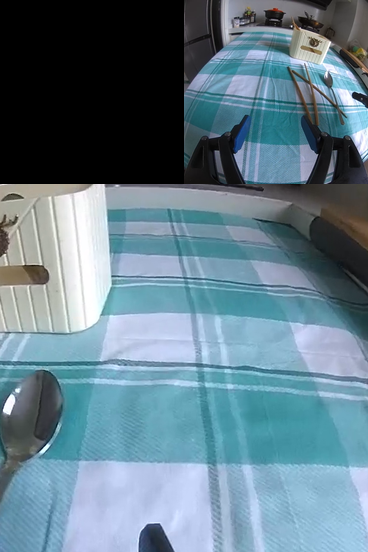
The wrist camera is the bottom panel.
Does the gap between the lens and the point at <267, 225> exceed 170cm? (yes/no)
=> no
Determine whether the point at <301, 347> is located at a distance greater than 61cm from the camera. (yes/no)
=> no
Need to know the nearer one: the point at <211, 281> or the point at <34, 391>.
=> point at <34, 391>
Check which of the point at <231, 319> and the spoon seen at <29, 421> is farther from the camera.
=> point at <231, 319>
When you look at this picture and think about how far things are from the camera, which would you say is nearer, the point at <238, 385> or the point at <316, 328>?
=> point at <238, 385>
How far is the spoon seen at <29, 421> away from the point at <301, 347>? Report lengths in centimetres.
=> 25.0
